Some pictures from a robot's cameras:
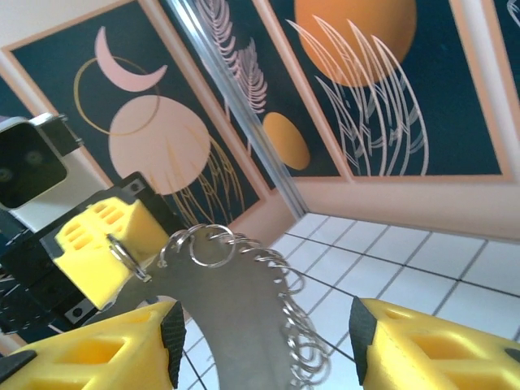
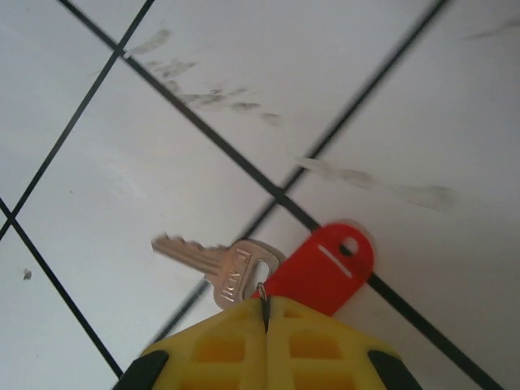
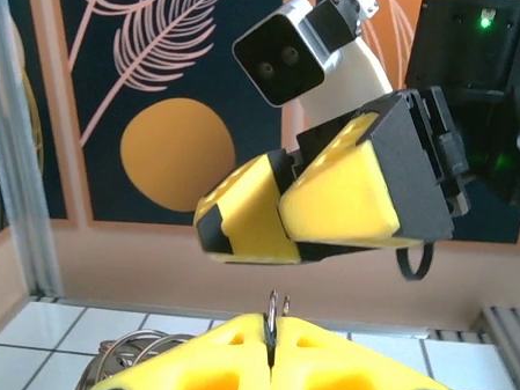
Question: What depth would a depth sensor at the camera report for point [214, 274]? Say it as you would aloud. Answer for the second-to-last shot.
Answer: one hundred nineteen millimetres

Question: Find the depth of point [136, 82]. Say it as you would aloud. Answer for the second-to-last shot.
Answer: one hundred thirty-seven millimetres

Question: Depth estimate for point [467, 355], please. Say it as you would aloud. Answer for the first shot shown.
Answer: sixty-four millimetres

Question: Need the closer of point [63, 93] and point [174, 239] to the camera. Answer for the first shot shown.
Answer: point [174, 239]

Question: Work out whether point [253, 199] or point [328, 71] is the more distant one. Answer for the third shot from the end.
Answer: point [253, 199]

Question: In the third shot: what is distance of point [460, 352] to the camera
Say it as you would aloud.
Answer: six hundred twenty-eight millimetres

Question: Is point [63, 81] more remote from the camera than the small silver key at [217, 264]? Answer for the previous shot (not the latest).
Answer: yes

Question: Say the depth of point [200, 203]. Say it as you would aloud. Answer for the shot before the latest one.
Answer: one hundred twenty-two millimetres

